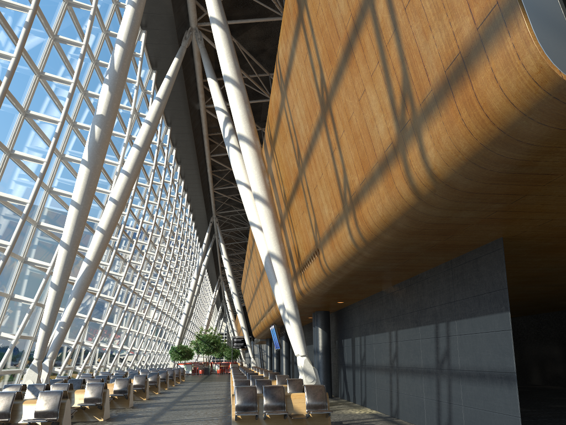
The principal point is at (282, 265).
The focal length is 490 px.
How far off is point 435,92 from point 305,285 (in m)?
9.00

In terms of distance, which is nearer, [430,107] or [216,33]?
[430,107]

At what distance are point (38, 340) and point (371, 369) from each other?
9.08m

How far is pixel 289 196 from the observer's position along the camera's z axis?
12282 mm

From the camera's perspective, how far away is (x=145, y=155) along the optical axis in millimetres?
17237

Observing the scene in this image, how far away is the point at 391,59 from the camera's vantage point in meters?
5.22

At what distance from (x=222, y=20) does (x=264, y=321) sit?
1776 centimetres

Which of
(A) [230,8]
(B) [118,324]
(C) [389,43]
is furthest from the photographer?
(B) [118,324]

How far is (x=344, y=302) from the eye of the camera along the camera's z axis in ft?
48.7

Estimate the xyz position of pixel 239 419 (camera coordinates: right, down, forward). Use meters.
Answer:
(-0.83, 2.91, 9.23)

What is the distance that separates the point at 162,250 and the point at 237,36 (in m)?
16.4

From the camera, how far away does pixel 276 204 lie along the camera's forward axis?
571 inches

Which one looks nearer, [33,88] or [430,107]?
[430,107]

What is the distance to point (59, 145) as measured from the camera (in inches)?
582

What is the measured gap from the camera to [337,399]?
16.5m

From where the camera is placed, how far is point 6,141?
11.9 metres

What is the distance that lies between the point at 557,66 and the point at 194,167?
3101cm

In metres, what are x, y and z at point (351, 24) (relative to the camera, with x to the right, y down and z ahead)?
(0.85, -2.98, 6.03)

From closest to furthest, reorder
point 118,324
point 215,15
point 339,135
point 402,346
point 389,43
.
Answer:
point 389,43, point 339,135, point 402,346, point 215,15, point 118,324

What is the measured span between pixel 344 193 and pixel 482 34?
4.29m

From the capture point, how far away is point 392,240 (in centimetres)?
717

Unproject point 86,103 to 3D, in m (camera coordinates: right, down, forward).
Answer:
(-6.42, -5.30, 15.92)

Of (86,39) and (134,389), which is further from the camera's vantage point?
(134,389)
